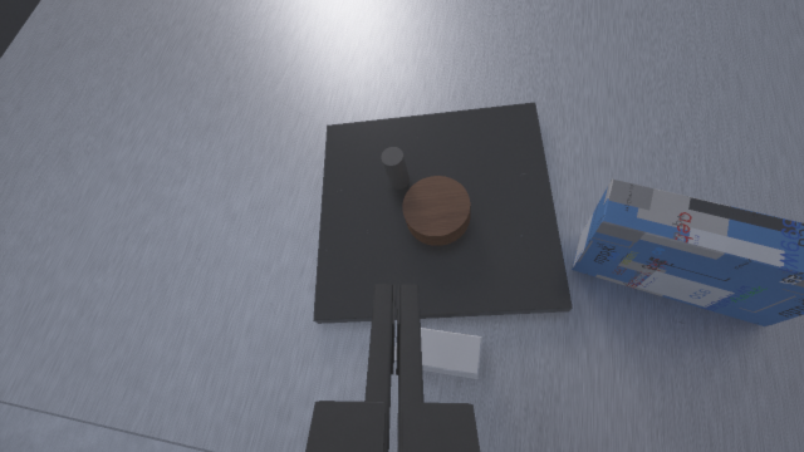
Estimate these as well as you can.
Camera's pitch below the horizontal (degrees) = 64 deg
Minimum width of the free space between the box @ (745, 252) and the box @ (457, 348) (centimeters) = 9 cm
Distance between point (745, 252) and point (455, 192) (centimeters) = 18 cm
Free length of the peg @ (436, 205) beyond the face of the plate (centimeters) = 2 cm
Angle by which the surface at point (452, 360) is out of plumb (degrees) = 90 deg
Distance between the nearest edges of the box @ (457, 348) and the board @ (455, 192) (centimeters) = 1 cm
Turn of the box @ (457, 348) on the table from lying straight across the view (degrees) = 10 deg
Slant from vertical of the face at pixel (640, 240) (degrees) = 0 deg
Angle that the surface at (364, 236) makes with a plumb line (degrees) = 90 deg
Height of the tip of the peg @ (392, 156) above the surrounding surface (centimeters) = 4 cm
